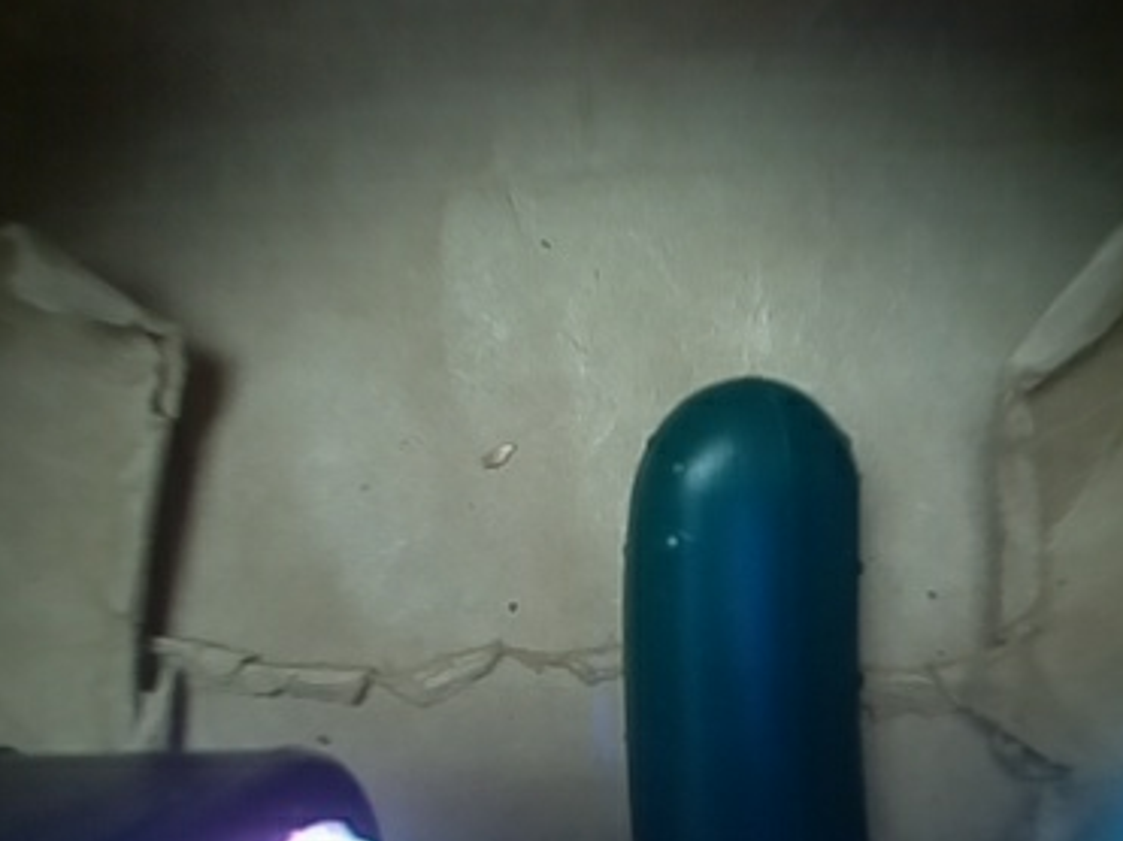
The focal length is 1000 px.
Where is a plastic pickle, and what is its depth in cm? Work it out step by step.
Location: (746, 727)
Edges: (624, 738), (860, 730)
Span in pixels = √((860 − 624)² + (738 − 730)²) = 236 px
Real span ≈ 2.5 cm
Distance = focal length × real span ÷ span in pixels = 1000 × 2.5 ÷ 236 = 10.6 cm
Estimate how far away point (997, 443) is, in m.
0.117
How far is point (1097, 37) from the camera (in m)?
0.115
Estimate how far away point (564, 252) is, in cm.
12.1
